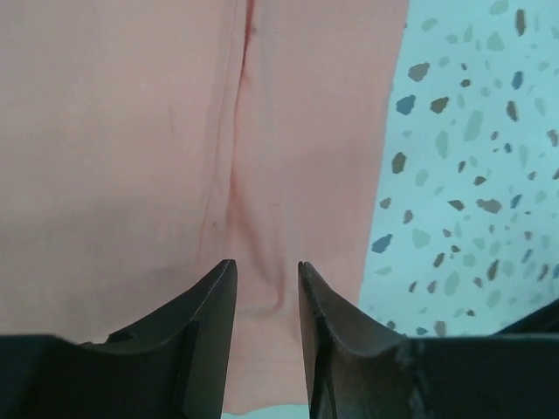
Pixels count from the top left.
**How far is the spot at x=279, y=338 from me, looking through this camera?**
21.5 cm

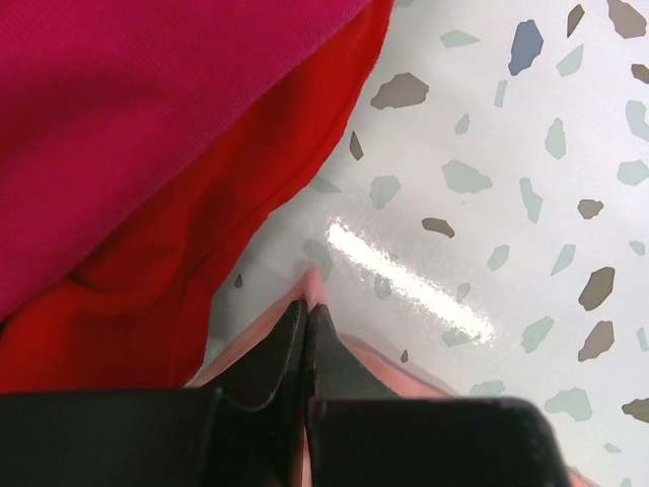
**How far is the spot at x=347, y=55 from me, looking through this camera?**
10.6 cm

